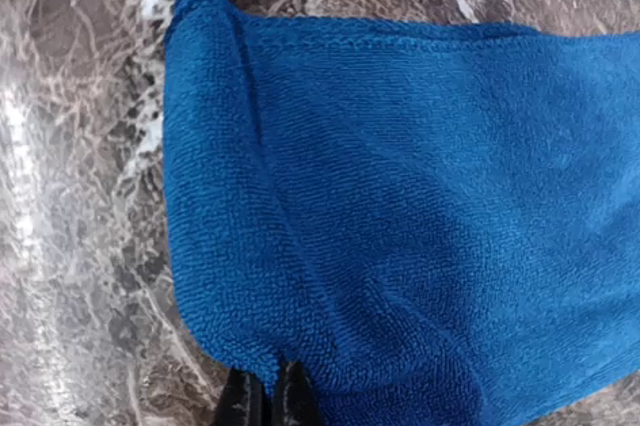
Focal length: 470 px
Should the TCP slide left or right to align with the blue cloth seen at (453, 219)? right
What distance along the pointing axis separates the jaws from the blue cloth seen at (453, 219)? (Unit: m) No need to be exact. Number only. 0.04
